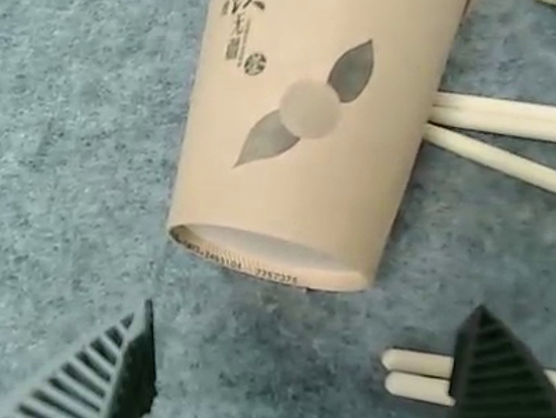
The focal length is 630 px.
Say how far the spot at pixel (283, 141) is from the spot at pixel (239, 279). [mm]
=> Roughly 49 mm
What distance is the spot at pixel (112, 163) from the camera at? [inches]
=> Roughly 6.9 in
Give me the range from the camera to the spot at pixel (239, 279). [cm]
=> Roughly 16.2 cm
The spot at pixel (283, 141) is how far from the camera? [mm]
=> Roughly 127 mm
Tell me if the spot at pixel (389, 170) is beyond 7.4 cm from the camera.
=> Yes
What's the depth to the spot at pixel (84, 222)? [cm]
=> Roughly 16.8 cm
